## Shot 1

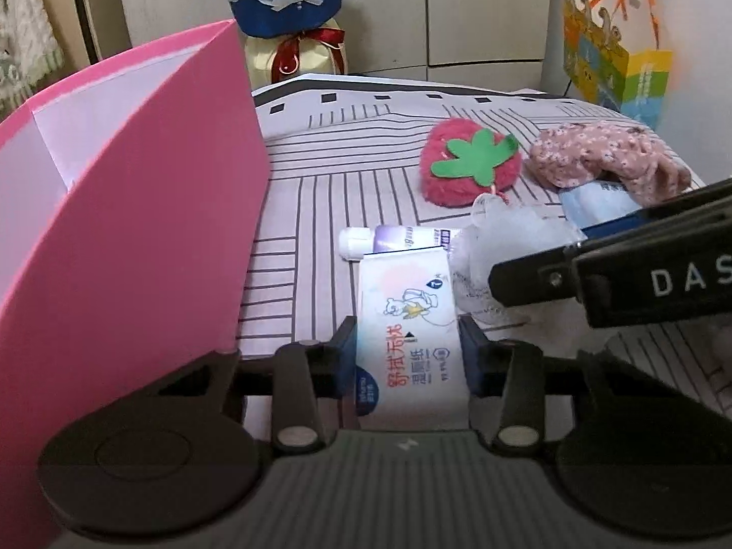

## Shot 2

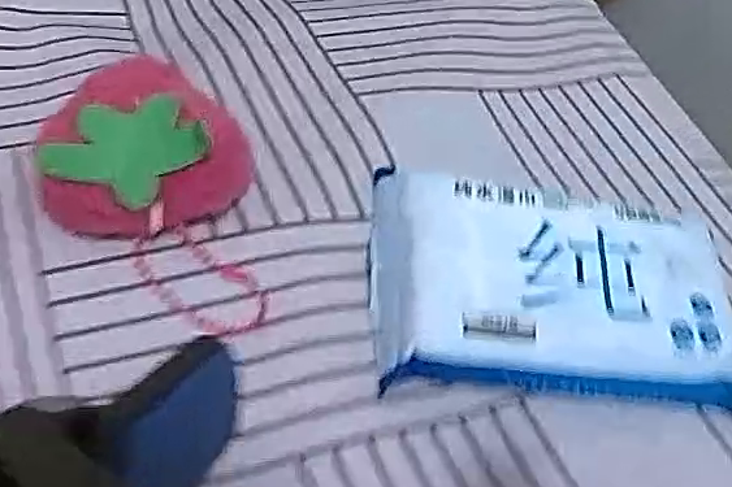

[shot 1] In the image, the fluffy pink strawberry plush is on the right.
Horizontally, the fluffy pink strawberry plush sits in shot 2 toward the left.
